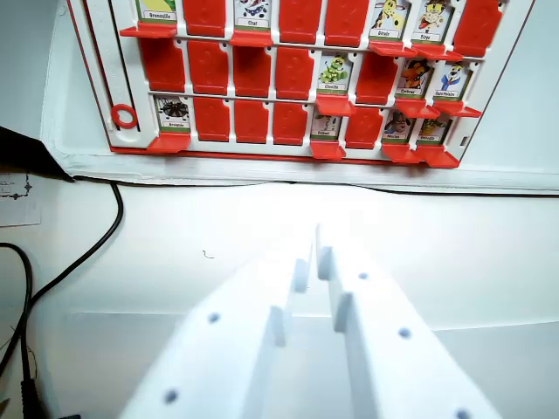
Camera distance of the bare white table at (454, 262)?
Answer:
11.4 inches.
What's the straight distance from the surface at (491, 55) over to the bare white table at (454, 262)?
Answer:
7.1 inches.
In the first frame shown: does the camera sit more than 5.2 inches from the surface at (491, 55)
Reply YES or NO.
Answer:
YES.
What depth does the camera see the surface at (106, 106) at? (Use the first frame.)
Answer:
9.3 inches.
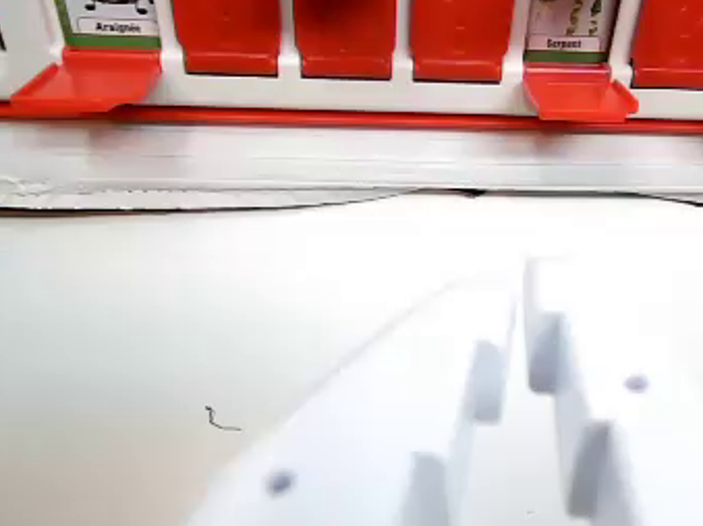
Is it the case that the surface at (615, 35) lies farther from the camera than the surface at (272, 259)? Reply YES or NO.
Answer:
NO.
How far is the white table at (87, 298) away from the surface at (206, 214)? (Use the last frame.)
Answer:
1.7 inches.
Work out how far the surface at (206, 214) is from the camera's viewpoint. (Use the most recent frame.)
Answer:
9.1 inches.
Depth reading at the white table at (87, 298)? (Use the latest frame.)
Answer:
9.0 inches.
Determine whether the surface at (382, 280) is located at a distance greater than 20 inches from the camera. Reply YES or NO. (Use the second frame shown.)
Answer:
NO.
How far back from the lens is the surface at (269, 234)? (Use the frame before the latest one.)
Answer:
11.0 inches.
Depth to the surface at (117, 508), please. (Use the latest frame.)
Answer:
8.7 inches.
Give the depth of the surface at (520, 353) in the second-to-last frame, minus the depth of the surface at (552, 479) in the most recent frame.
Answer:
2.4 inches.
